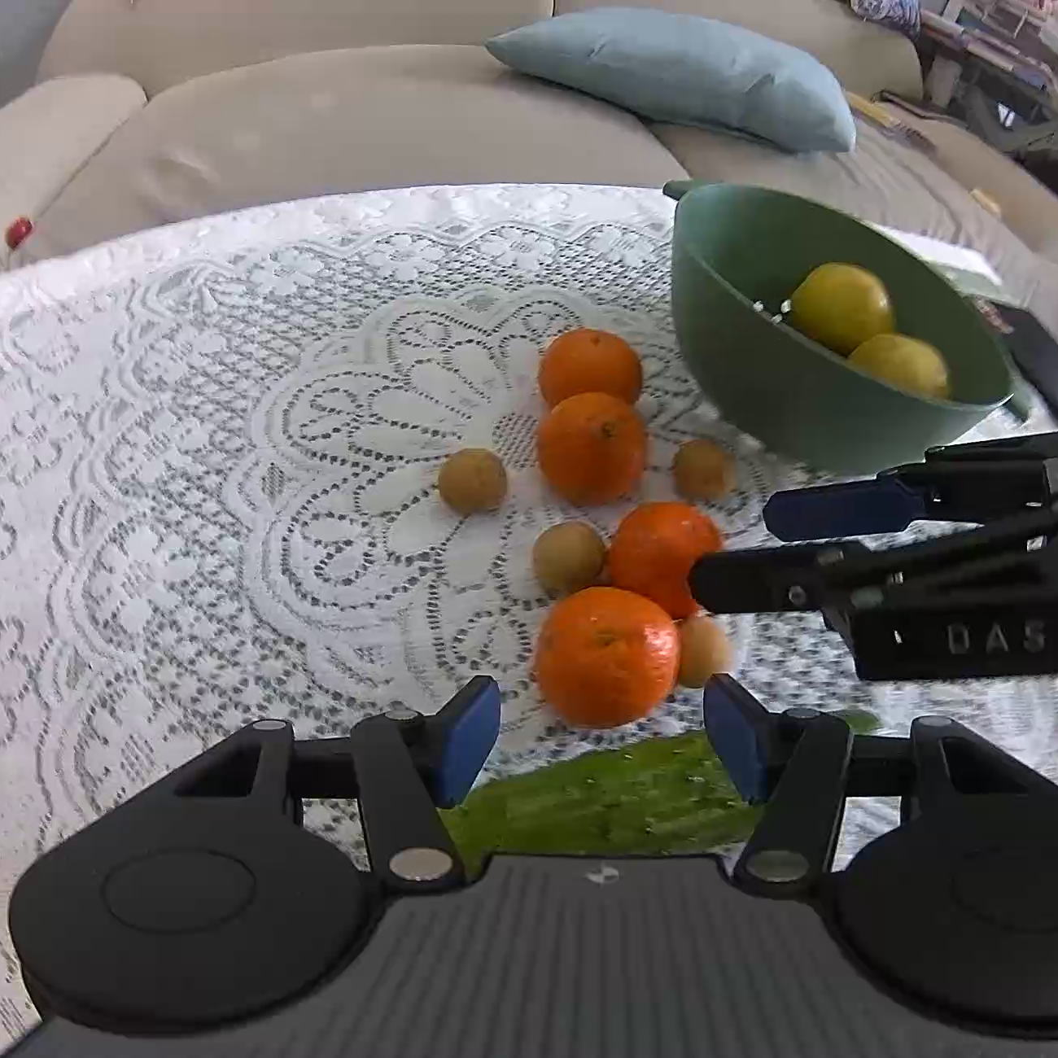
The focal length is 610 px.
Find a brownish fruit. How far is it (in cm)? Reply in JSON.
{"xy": [474, 479], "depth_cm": 23.0}
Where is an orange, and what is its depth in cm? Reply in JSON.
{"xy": [609, 648], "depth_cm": 18.2}
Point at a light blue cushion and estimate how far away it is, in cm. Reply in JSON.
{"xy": [659, 63], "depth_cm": 53.6}
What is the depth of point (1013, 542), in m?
0.114
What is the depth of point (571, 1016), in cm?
4.0
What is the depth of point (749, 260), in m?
0.345
